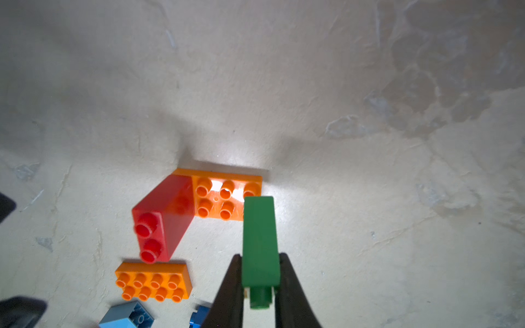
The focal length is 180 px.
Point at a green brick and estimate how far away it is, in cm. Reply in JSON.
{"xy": [258, 236], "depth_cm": 8.9}
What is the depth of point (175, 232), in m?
0.118
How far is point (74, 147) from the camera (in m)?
0.138
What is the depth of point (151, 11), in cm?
10.5
